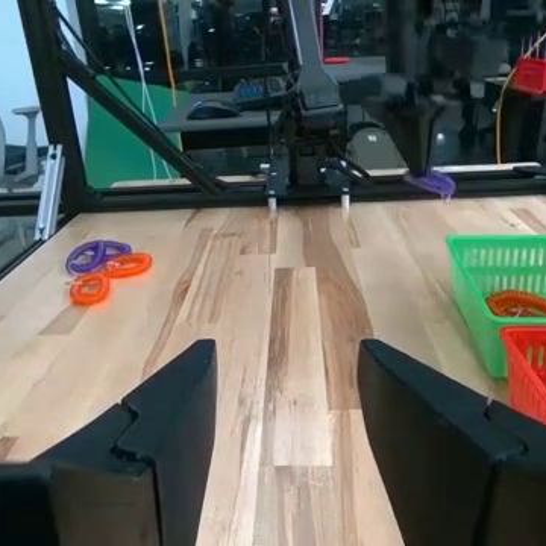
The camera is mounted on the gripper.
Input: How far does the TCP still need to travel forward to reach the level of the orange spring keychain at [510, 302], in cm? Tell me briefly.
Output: 28.8 centimeters ahead.
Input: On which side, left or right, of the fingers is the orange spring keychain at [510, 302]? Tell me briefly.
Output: Confirmed: right.
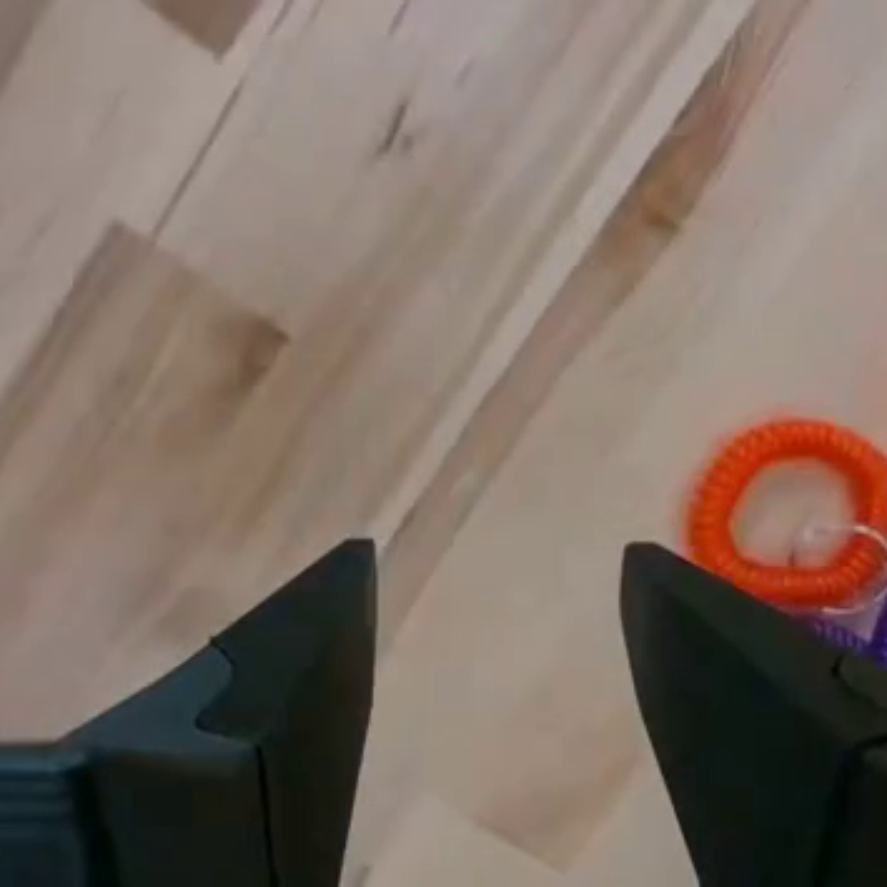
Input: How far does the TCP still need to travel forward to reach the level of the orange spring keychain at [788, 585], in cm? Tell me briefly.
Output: 8.7 centimeters ahead.
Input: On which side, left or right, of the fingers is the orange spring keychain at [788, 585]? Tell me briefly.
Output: Confirmed: right.
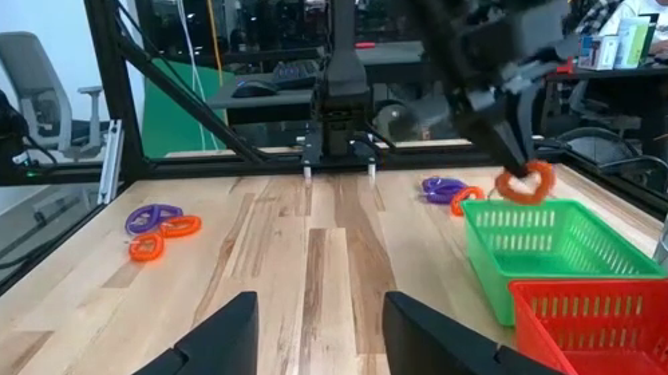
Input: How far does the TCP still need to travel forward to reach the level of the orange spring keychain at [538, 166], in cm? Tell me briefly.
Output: 27.7 centimeters ahead.
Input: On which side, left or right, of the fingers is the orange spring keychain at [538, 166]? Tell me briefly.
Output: Confirmed: right.
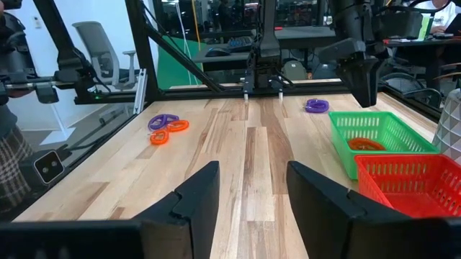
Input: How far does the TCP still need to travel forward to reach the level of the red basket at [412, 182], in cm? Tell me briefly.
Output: 17.1 centimeters ahead.
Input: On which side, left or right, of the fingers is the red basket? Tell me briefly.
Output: Confirmed: right.
